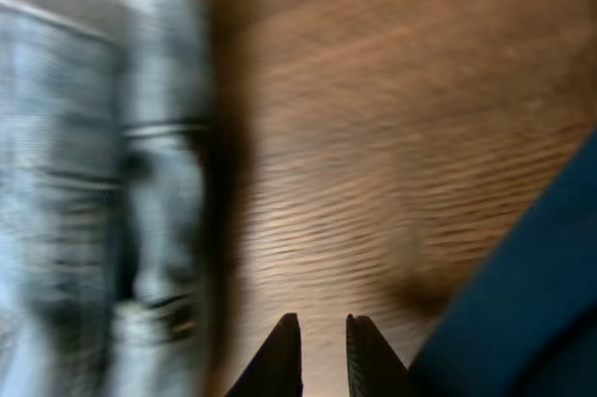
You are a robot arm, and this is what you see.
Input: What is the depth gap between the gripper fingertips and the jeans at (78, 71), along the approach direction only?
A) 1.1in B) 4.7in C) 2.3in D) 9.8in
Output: A
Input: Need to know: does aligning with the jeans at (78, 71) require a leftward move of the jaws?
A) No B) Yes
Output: B
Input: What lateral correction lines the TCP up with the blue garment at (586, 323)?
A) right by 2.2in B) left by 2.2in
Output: A
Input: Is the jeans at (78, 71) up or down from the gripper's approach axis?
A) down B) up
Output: B
